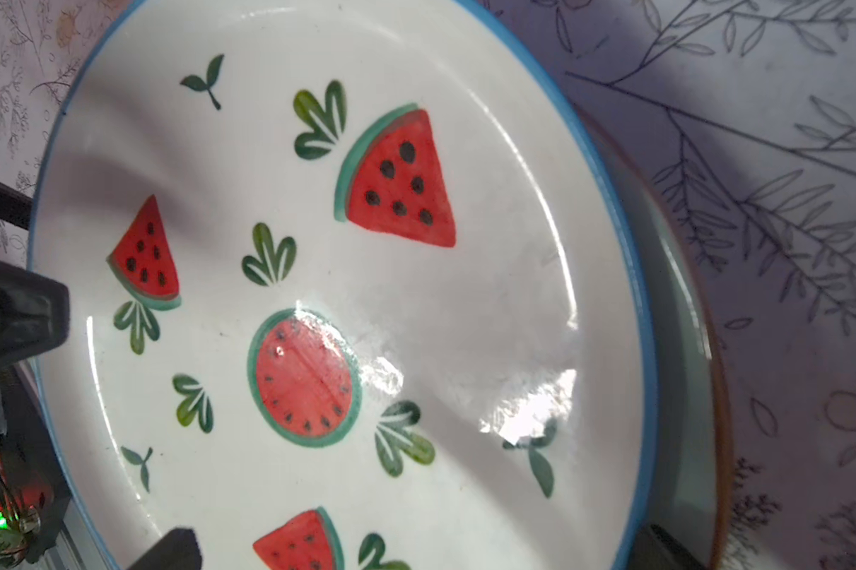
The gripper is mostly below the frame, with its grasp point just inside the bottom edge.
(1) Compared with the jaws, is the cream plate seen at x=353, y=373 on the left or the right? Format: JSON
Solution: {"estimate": "left"}
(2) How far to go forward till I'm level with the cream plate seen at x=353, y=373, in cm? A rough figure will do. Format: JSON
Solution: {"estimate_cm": 5}
